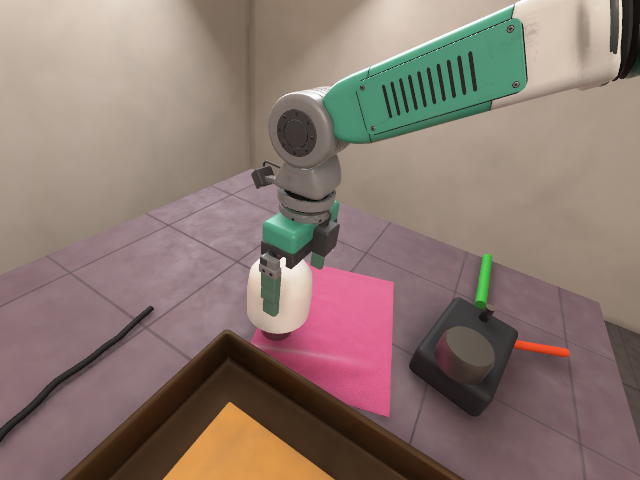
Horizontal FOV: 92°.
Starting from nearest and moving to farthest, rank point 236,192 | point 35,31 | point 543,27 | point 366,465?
point 543,27 → point 366,465 → point 236,192 → point 35,31

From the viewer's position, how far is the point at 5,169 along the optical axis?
124.5 cm

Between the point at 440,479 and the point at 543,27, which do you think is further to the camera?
the point at 440,479

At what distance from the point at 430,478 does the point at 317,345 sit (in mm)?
239

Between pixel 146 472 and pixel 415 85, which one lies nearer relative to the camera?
pixel 415 85

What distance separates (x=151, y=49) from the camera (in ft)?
5.09

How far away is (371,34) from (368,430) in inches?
75.00

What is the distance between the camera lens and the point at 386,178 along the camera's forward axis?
202.6cm

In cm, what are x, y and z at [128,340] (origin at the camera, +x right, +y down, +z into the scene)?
(-30.7, 16.1, 49.4)

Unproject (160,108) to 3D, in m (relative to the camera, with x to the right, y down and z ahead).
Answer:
(-0.886, -0.731, 1.712)

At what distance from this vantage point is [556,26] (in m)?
0.19

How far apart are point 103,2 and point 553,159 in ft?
7.17

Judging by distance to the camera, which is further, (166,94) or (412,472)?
(166,94)

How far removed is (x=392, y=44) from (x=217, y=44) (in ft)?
3.42

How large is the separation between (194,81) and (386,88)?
1.95 metres

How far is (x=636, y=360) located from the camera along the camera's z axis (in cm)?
154.2

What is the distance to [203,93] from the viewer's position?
1.92 metres

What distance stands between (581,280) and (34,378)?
7.434 ft

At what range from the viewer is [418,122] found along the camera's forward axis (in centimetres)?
24.8

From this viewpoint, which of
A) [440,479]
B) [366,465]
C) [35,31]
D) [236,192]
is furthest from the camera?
[35,31]

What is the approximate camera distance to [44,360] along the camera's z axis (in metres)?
0.45

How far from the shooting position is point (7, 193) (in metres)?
1.28

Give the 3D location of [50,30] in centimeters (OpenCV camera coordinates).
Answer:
(-105.2, -81.8, 120.2)
